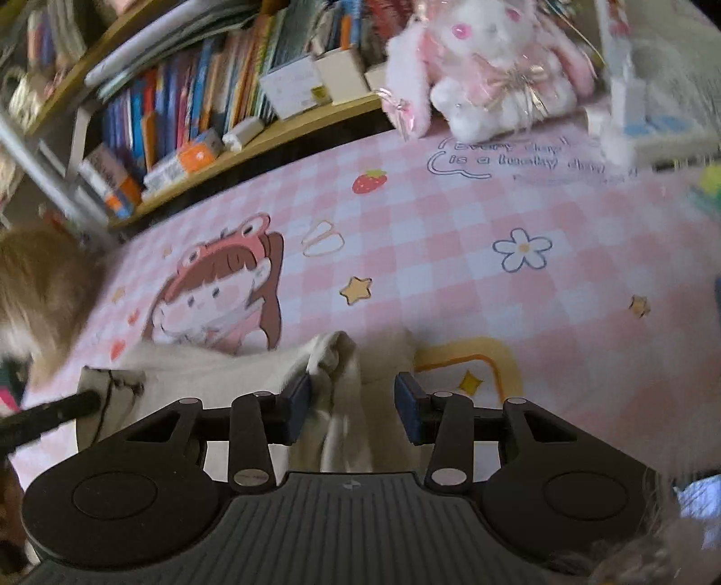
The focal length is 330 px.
Point (x=216, y=276) from the wooden bookshelf near (x=252, y=144), distance? I need it in inches. Number only.

8.8

What depth would a depth sensor at the camera report for the tabletop near (x=450, y=252)? I need it in inches. Number only.

9.1

Guess how far the wooden bookshelf near (x=252, y=144) is from the lens. I need it in inches. Number only.

17.0

Need the closer of the cartoon girl near (x=221, y=292) and point (x=148, y=210) to the camera.

cartoon girl near (x=221, y=292)

